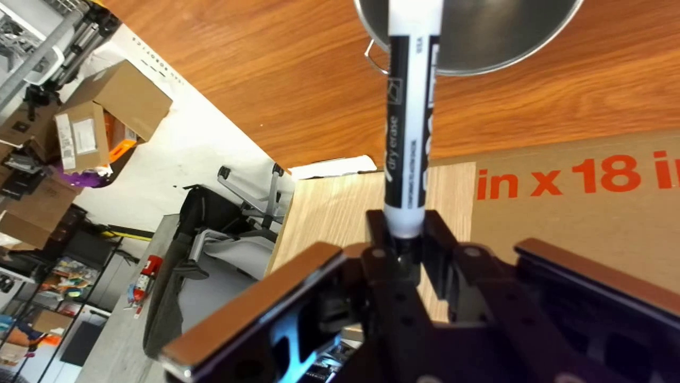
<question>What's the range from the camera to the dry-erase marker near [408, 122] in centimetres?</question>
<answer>13.7 cm</answer>
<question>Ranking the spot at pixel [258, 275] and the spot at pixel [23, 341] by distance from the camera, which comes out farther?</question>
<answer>the spot at pixel [23, 341]</answer>
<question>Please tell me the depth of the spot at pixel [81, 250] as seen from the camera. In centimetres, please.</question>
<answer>388.8 cm</answer>
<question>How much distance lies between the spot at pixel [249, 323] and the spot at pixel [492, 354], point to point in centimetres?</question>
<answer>5.6 cm</answer>
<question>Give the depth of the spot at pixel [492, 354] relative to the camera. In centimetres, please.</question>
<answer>8.6 cm</answer>
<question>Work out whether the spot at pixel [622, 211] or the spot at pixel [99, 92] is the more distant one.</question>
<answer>the spot at pixel [99, 92]</answer>
